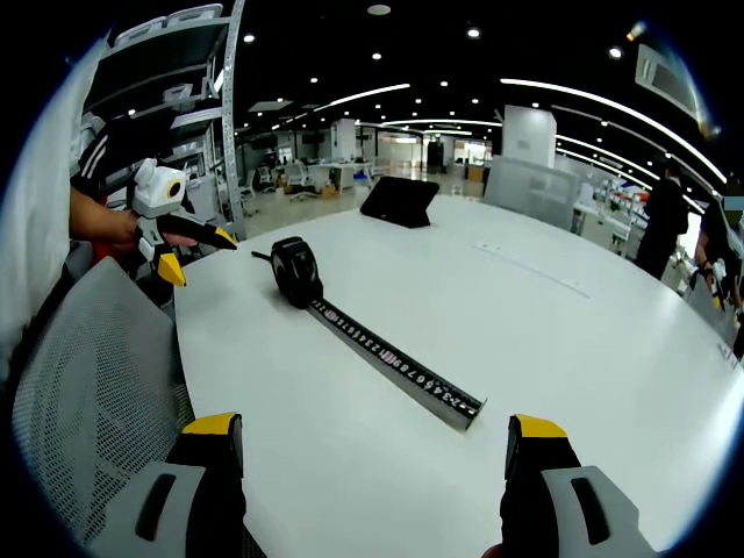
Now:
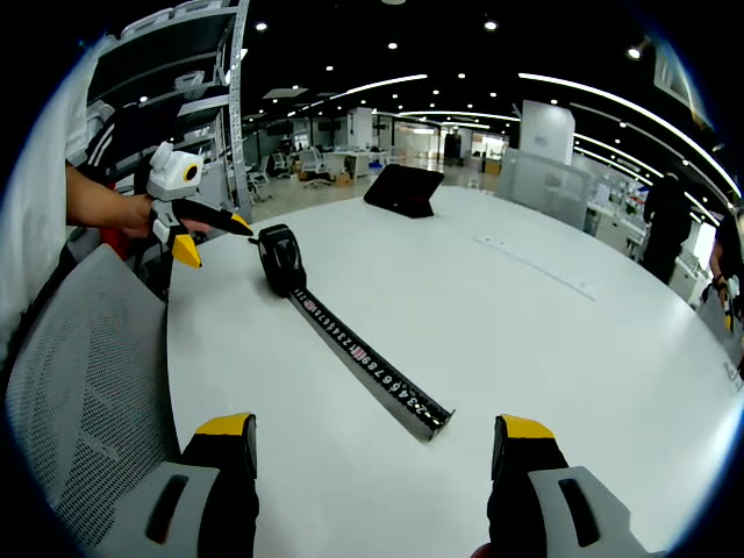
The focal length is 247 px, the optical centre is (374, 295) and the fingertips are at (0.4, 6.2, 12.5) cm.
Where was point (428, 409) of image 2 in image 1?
[462, 401]
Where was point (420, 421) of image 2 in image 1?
[457, 412]
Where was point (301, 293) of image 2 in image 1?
[319, 304]
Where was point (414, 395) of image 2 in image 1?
[447, 391]
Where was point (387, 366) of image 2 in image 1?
[419, 367]
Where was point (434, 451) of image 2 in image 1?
[471, 439]
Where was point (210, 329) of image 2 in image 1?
[223, 341]
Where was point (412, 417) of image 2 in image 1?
[448, 410]
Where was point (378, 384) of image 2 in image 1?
[412, 383]
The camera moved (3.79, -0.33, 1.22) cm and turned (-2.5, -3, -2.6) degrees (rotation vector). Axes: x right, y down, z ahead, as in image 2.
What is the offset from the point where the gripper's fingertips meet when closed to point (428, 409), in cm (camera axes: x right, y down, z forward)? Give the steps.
Match in image 1: (462, 401)
Lens distortion: too large to triangulate
Depth ≈ 17.2 cm
Right of the camera ≈ 4.1 cm
Down from the camera ≈ 8.7 cm
From the fingertips = (right, down, depth) - fingertips = (4.1, 8.7, 17.2) - (0.4, 6.2, 12.5) = (3.7, 2.5, 4.7) cm
If I closed now, would that point be between the fingertips? no
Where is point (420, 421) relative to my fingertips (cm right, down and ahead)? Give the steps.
Match in image 1: (457, 412)
Lens distortion: too large to triangulate
Depth ≈ 16.6 cm
Right of the camera ≈ 3.4 cm
Down from the camera ≈ 9.4 cm
From the fingertips = (right, down, depth) - fingertips = (3.4, 9.4, 16.6) - (0.4, 6.2, 12.5) = (3.0, 3.2, 4.1) cm
If I closed now, would that point be between the fingertips? no
